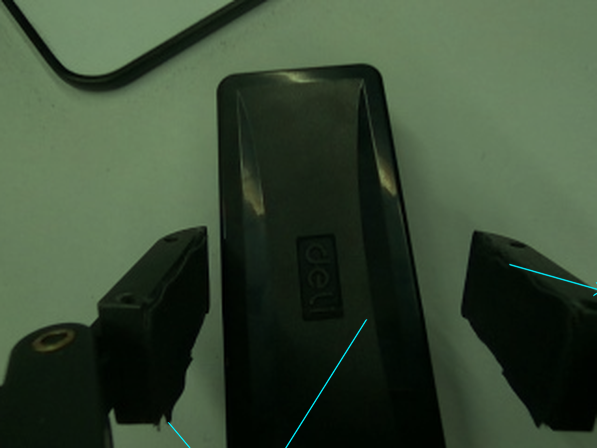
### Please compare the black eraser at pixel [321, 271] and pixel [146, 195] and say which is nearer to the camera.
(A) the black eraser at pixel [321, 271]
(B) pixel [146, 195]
A

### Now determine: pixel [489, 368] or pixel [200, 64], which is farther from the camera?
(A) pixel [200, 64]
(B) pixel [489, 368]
A

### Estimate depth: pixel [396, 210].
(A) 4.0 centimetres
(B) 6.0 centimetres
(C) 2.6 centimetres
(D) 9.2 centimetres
D

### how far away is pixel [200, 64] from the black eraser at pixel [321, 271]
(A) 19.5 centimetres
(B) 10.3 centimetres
B

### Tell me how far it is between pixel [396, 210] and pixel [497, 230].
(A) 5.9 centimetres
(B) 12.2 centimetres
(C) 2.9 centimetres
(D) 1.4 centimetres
A

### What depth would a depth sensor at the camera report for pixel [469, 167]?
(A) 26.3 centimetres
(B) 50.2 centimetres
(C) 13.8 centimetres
C

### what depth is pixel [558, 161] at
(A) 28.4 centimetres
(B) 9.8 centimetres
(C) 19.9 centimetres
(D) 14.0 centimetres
D

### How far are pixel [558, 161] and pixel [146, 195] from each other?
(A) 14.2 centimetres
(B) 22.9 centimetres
A

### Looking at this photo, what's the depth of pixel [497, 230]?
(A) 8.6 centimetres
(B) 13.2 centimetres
B

